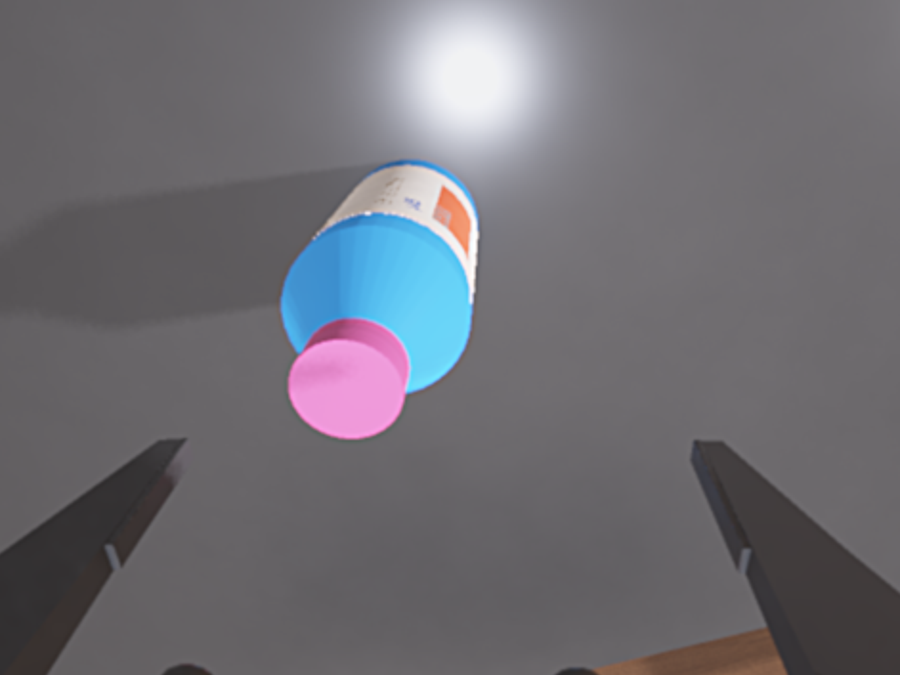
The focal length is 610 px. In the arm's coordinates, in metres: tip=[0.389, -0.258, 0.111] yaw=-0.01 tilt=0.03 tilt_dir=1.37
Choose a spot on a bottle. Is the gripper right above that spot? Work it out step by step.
Bottle: at (381, 297)
Where the gripper would land: (472, 186)
Gap right in the image ≈ -0.023 m
Gap up in the image ≈ -0.001 m
Image right, in the arm's axes = (cos(yaw), sin(yaw)) = (cos(-0.01), sin(-0.01)) = (1.000, -0.010)
Image up, in the arm's axes = (-sin(yaw), cos(yaw)) = (0.010, 1.000)
Move = gap right · image right + gap up · image up = -0.023 · (1.000, -0.010) + (-0.001) · (0.010, 1.000) = (-0.023, -0.001) m
Goal = tip + move = (0.389, -0.258) + (-0.023, -0.001) = (0.366, -0.259) m
Distance to move = √((-0.023)² + (-0.001)²) = 0.023 m
Lined up (within 0.02 m)? 0.023 ≥ 0.02, so no
